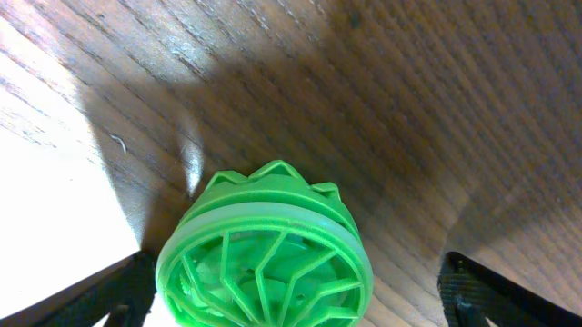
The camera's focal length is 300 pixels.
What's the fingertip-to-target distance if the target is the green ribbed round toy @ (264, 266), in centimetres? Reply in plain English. The distance from the fingertips to the green ribbed round toy @ (264, 266) is 3.4 centimetres.
